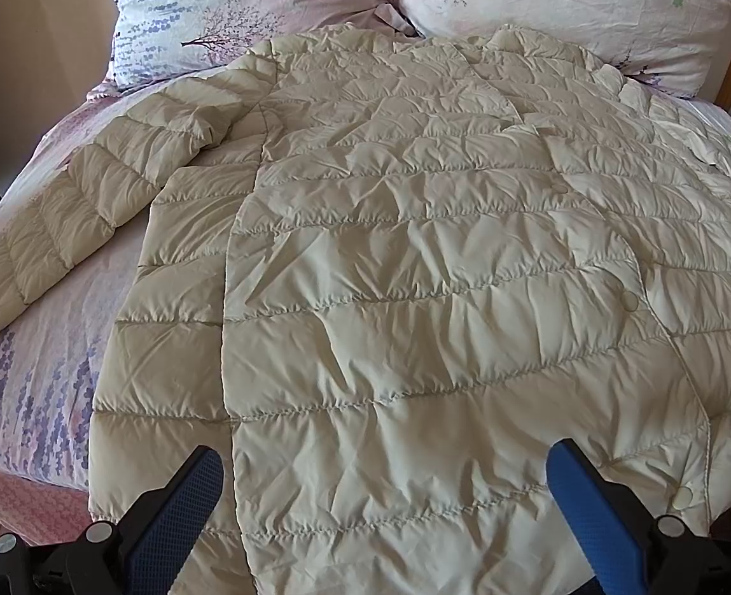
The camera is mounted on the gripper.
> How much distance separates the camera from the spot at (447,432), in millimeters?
Roughly 130 mm.
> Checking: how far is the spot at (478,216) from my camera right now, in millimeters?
Roughly 188 mm.
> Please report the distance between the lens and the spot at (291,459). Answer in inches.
Roughly 5.3 in.
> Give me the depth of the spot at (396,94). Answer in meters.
Roughly 0.304 m.
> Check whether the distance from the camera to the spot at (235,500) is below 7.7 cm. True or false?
False.
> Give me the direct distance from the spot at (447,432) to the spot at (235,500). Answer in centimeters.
Roughly 8.5 cm.
